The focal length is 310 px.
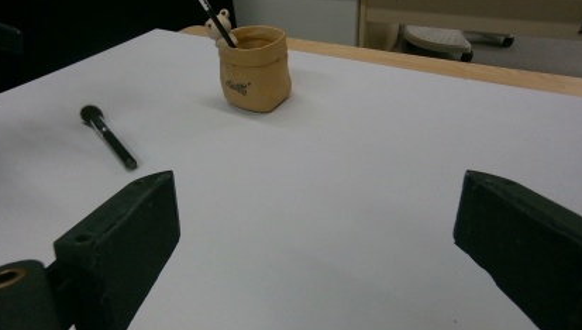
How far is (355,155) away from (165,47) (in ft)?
1.492

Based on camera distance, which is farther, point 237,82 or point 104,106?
point 104,106

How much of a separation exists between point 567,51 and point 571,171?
2.076 metres

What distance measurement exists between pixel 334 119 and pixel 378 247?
16.4 centimetres

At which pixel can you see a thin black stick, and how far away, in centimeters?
(221,28), 31.2 centimeters

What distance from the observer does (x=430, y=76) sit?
1.272 ft

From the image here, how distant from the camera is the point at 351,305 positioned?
7.32 inches

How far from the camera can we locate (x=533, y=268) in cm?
6.8

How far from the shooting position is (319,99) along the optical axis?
1.221 ft

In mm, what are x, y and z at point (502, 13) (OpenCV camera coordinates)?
(812, -582, 1169)

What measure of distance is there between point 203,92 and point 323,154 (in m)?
0.211

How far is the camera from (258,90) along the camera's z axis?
33.7 cm

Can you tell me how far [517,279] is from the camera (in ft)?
0.236

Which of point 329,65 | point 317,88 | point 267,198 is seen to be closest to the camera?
point 267,198

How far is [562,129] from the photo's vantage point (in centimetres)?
29.1

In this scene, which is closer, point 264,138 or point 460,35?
point 264,138

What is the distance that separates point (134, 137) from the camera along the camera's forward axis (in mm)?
345

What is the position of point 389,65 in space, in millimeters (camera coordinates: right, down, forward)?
(150, -151, 464)

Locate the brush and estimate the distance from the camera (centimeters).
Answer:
(109, 138), 33.1 centimeters
